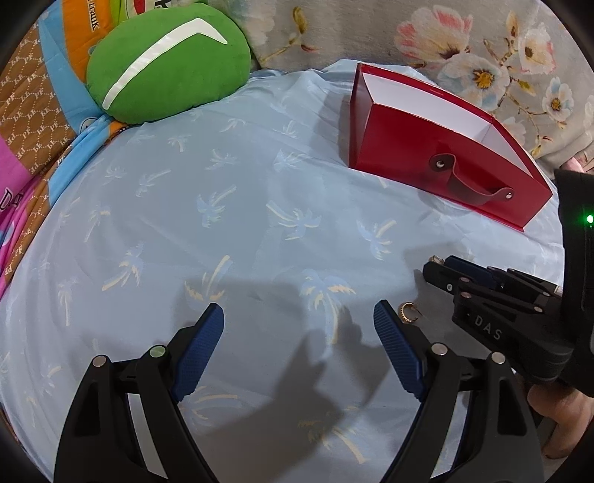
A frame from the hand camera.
Please report the distance between the lens and the red box at (x=420, y=156). ~0.213 meters
Distance of the surface at (x=306, y=288) from the lens? ~0.167 meters
How far from the red box at (x=420, y=156) is the surface at (x=296, y=163)? ~0.141 meters
